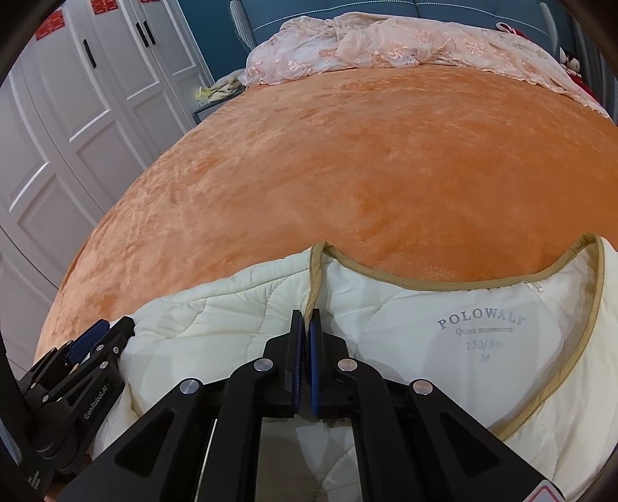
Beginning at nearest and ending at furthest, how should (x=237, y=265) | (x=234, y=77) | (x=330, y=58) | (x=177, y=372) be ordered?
(x=177, y=372), (x=237, y=265), (x=330, y=58), (x=234, y=77)

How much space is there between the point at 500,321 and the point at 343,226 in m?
0.110

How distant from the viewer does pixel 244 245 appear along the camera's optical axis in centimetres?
17.0

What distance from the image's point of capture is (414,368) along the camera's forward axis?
0.085 metres

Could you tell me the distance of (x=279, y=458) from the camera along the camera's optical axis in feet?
0.238

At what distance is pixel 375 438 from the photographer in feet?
0.153

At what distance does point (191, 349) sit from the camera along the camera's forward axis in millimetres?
117

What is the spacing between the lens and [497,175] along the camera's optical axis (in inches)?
5.79

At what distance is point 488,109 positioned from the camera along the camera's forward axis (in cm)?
23.4

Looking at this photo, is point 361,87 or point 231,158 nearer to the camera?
point 231,158

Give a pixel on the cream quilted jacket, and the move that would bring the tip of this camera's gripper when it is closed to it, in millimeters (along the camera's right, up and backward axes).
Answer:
(444,348), offset (56, -1, 43)

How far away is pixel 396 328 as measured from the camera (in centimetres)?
10.1

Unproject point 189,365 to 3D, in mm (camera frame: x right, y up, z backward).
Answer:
(-67, -58, -110)

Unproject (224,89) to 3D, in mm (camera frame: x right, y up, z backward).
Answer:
(-507, 983, -1067)

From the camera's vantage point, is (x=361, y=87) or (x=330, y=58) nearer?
(x=361, y=87)

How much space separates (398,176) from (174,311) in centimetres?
19.4

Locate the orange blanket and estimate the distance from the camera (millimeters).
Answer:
(348, 174), 192 millimeters

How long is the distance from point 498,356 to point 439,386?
0.030 meters

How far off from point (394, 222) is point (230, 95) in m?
1.409
